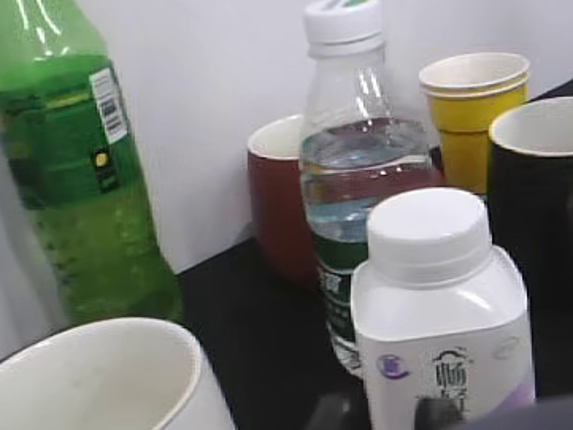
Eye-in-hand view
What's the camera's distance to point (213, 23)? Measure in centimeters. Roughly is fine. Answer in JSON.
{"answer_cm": 48}
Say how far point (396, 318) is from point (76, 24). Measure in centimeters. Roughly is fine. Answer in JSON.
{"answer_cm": 22}
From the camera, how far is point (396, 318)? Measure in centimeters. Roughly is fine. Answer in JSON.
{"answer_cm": 23}
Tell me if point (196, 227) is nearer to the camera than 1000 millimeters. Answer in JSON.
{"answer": true}
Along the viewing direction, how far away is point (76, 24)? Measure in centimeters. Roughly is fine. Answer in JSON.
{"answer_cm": 37}
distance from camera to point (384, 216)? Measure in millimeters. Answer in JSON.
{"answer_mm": 246}
